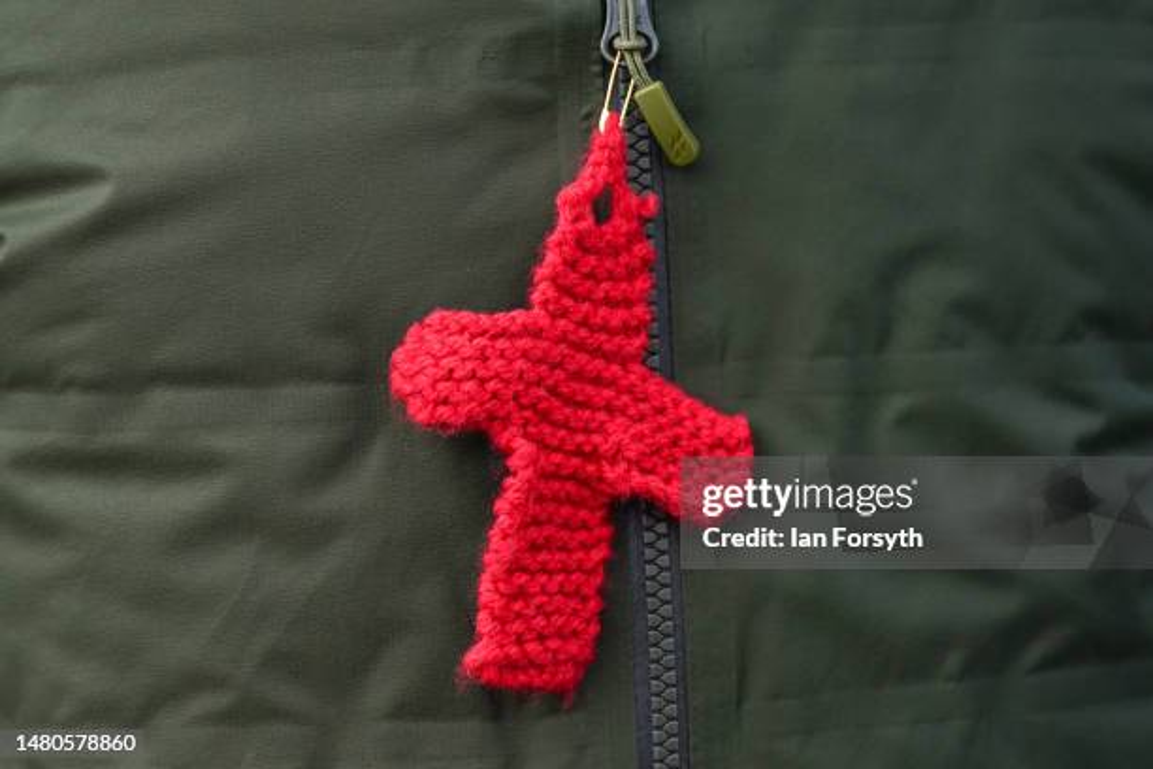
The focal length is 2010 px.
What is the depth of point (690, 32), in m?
0.376
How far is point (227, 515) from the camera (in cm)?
37.4
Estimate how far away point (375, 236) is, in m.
0.373
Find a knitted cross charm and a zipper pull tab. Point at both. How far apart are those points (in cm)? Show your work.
Knitted cross charm: at (560, 426), depth ≈ 37.0 cm
Zipper pull tab: at (667, 123), depth ≈ 36.9 cm
Offset across the image ≈ 5.9 cm
Depth offset = 37.0 − 36.9 = 0.1 cm
Distance = √(offset across the image² + depth offset²) = √(5.9² + 0.1²) = 5.9 cm
